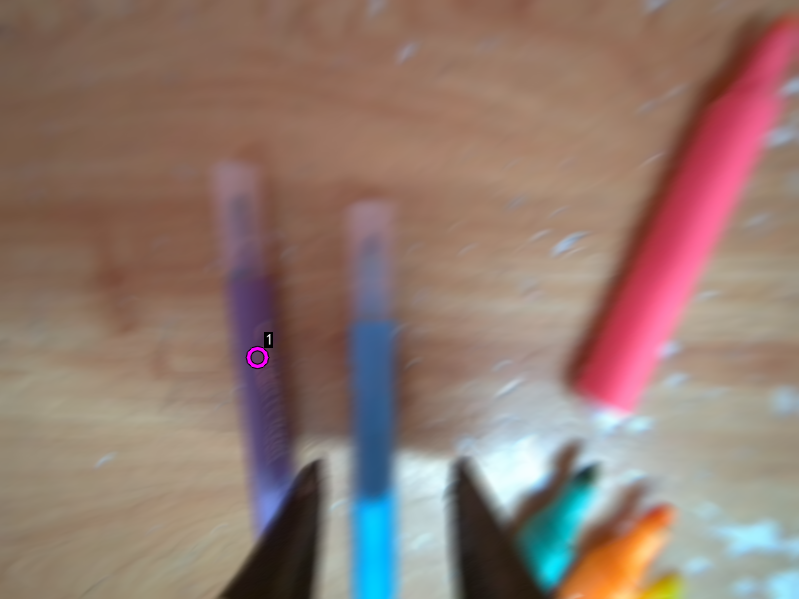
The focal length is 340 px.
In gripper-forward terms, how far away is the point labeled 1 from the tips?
31 mm.
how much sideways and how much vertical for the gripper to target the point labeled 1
40 mm left, 17 mm up.
